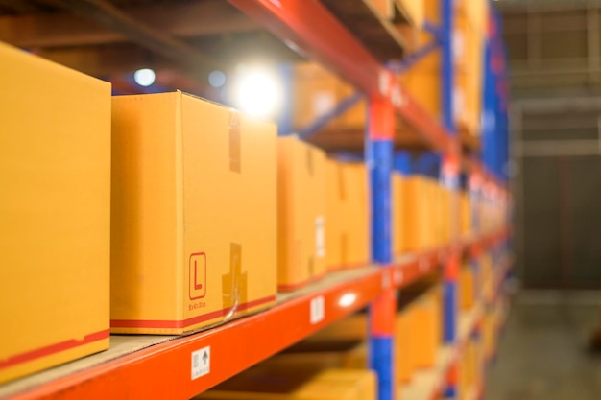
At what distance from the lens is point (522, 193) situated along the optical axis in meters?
14.1

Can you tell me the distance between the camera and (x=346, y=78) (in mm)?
2246

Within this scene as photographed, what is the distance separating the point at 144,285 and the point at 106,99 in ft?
1.01

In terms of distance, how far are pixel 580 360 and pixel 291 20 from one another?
713cm

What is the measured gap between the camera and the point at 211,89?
3.13 meters

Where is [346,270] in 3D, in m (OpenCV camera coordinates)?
(0.16, 0.24, 2.50)

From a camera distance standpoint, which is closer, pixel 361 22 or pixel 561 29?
pixel 361 22

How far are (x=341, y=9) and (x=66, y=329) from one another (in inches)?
55.3

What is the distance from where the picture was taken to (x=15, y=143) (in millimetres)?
828

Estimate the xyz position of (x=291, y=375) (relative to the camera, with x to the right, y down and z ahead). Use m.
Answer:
(-0.03, 0.55, 2.24)

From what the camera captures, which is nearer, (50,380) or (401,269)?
(50,380)

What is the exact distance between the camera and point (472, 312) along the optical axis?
5789mm

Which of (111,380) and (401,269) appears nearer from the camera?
(111,380)

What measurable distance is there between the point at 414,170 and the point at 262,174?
6.27 meters

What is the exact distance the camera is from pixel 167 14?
2.19 metres

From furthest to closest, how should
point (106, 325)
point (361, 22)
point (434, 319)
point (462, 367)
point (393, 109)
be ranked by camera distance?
point (462, 367)
point (434, 319)
point (393, 109)
point (361, 22)
point (106, 325)

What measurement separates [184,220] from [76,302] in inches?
9.3

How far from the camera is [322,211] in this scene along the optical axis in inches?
83.2

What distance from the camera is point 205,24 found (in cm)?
215

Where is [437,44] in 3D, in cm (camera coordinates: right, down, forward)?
(83, -94, 438)

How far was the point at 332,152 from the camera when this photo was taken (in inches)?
198

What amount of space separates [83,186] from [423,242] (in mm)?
2847

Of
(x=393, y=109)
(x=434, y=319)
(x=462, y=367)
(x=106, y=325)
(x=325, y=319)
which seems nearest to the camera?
(x=106, y=325)
